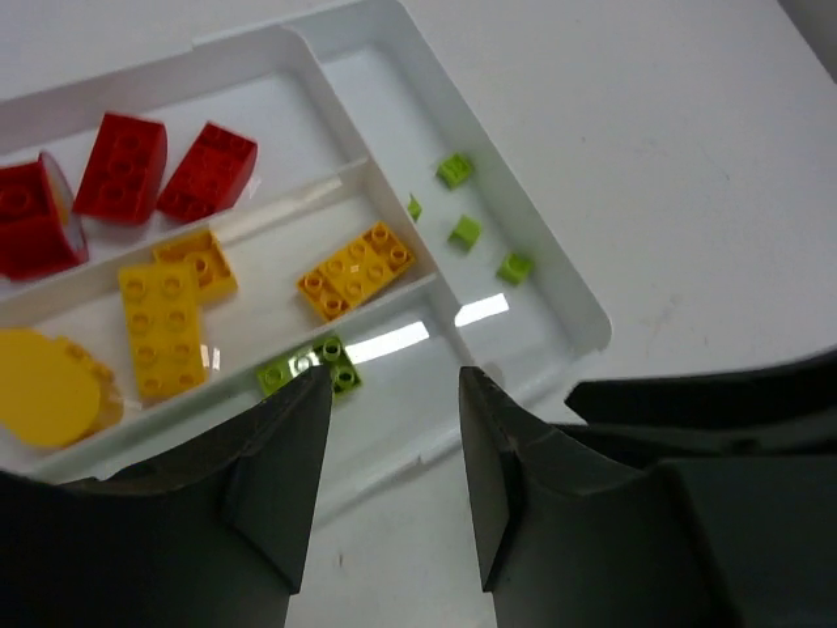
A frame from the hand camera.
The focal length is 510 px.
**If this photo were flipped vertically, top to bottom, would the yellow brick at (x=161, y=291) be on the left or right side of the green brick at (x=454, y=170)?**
left

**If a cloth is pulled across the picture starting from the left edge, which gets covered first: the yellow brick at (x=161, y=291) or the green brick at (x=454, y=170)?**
the yellow brick

